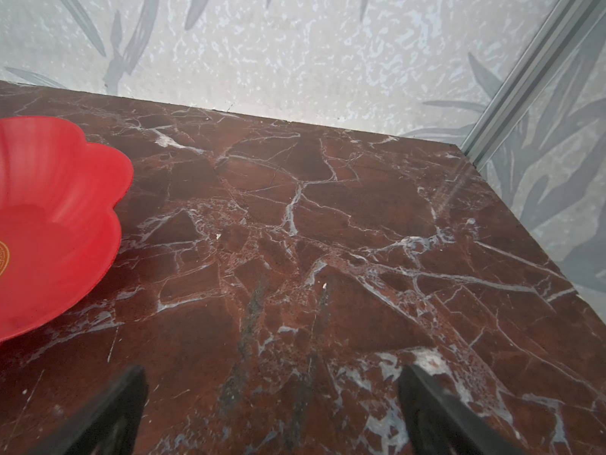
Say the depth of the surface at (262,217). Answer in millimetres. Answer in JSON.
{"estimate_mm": 254}
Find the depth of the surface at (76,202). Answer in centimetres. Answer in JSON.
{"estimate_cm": 19.2}
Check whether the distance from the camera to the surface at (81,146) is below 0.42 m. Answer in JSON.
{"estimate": true}
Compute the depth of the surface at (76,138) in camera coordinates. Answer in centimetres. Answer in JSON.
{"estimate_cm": 19.7}
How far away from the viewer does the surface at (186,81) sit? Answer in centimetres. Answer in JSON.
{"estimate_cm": 38.2}
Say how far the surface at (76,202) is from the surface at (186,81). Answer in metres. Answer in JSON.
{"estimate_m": 0.273}
